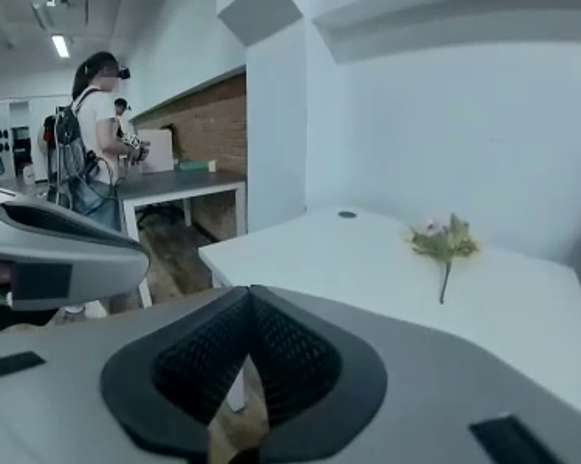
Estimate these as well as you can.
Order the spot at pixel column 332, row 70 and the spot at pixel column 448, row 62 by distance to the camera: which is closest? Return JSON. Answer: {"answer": "spot at pixel column 448, row 62"}
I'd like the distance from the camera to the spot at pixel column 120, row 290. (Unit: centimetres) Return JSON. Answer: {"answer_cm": 10.9}
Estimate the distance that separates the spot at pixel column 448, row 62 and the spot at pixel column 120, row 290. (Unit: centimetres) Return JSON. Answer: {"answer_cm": 93.2}
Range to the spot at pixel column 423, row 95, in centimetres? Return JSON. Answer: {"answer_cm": 65.8}
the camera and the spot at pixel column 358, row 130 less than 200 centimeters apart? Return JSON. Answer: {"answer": true}
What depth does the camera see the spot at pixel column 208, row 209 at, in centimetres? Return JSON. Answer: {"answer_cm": 212.6}
